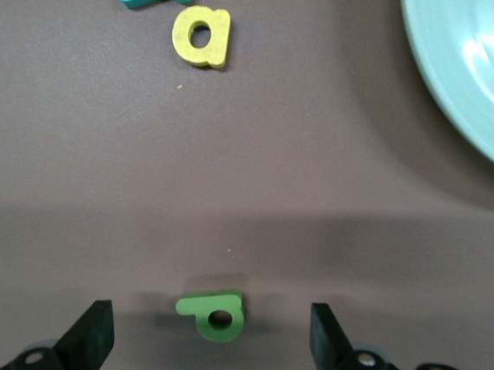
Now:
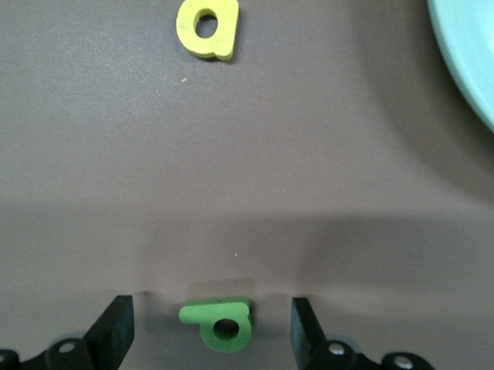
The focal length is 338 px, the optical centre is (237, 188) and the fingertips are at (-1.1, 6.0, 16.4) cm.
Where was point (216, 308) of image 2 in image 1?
[210, 301]
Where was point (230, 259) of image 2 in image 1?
[224, 254]
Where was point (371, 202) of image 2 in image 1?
[355, 201]
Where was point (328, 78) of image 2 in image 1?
[314, 85]
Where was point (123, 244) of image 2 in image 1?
[122, 241]
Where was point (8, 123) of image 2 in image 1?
[13, 127]
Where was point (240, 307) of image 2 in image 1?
[233, 299]
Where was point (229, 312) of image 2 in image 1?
[222, 304]
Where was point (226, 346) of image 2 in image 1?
[220, 335]
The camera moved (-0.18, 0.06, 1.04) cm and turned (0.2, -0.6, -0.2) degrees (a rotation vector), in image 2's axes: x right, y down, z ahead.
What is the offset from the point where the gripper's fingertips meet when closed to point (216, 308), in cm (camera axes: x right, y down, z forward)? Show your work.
In image 1: (210, 301)
Lens distortion: small
Corrected for the turn = (210, 301) rotated by (-0.2, 0.6, 0.2) degrees = (213, 302)
Parallax in y = 302 - 308 = -6 px, too small to triangulate
Depth by eye ≈ 15.2 cm
Right of the camera = (x - centre x) * depth / focal length = (216 - 237) * 15.2 / 338 = -0.9 cm
Down from the camera = (y - centre y) * depth / focal length = (308 - 188) * 15.2 / 338 = 5.4 cm
Offset = (right, down, depth) - fingertips = (-0.9, 5.4, 15.2) - (-1.1, 6.0, 16.4) = (0.2, -0.6, -1.2) cm
Is that point where the fingertips would close? yes
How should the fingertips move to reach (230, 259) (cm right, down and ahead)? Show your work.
In image 1: (224, 254)
Lens distortion: small
Corrected for the turn = (224, 254) rotated by (-0.2, 0.6, 0.2) degrees = (227, 255)
Parallax in y = 255 - 259 = -4 px, too small to triangulate
Depth by eye ≈ 15.6 cm
Right of the camera = (x - centre x) * depth / focal length = (230 - 237) * 15.6 / 338 = -0.3 cm
Down from the camera = (y - centre y) * depth / focal length = (259 - 188) * 15.6 / 338 = 3.3 cm
Offset = (right, down, depth) - fingertips = (-0.3, 3.3, 15.6) - (-1.1, 6.0, 16.4) = (0.8, -2.7, -0.8) cm
Is that point where the fingertips would close? no
